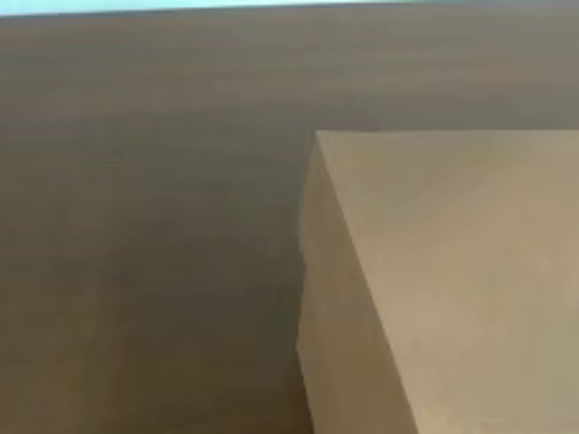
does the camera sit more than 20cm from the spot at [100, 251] yes
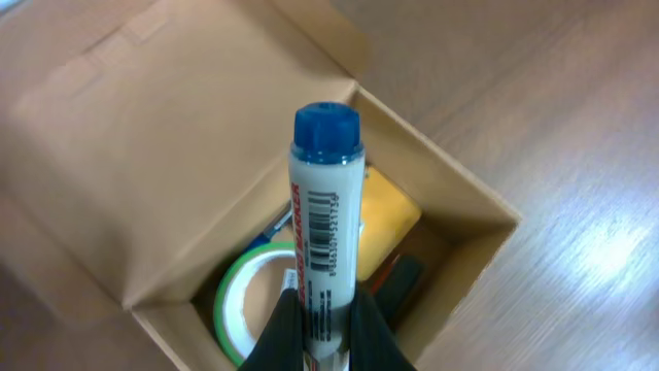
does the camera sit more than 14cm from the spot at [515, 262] yes
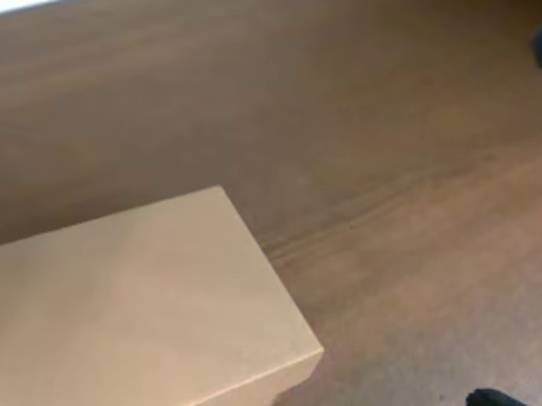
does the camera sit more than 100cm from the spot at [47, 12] no
